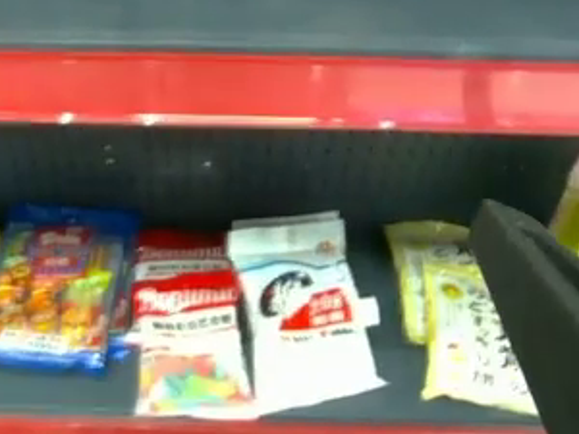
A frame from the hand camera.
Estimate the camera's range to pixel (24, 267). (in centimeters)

Roughly 70.0 centimeters

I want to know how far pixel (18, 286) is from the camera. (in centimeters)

Roughly 68.0 centimeters

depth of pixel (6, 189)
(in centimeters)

Roughly 76.8 centimeters

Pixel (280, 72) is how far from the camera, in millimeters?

Roughly 368 millimeters

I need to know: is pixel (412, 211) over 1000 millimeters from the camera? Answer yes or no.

No

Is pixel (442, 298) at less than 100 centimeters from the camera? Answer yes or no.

Yes

